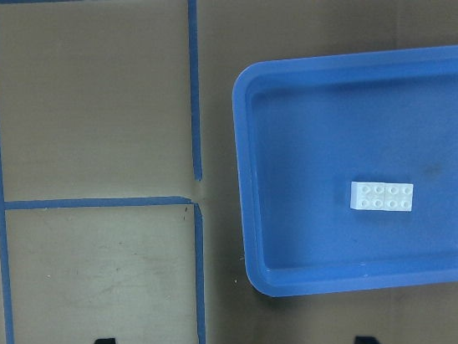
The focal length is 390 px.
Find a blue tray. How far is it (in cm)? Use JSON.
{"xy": [324, 123], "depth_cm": 46.1}
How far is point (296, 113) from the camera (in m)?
0.46
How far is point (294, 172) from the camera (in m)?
0.47
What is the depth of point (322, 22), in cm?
45.3
